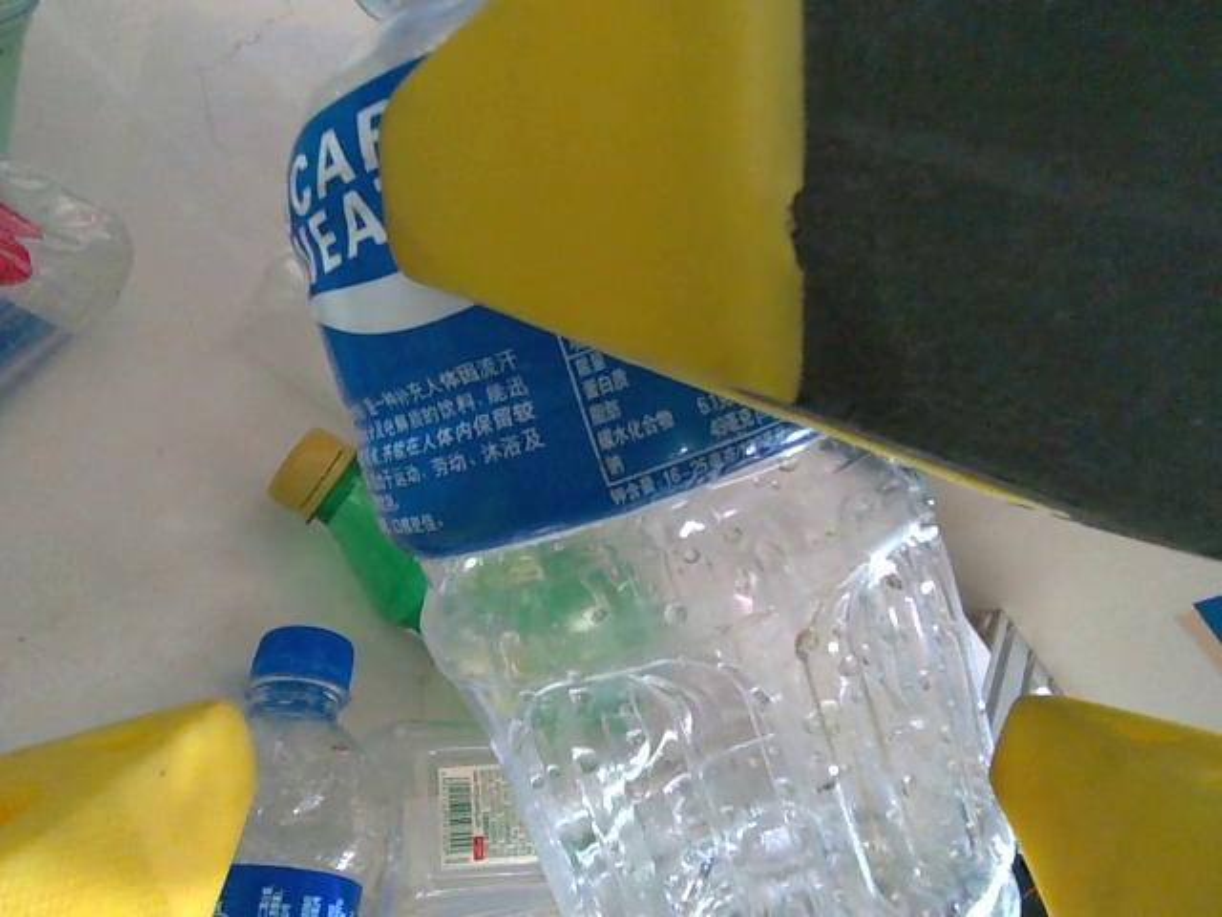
Which one is closer to the lens, the white label or the yellow cap, in this image?
I'd say the white label.

Let me check the distance from the yellow cap at (319, 459) to the white label at (482, 822).
Close to 128 mm.

Planning a pinch grasp on the yellow cap: how wide is it?
I'd say 17 mm.

How much does the yellow cap measure along its longest side?
Maybe 30 mm.

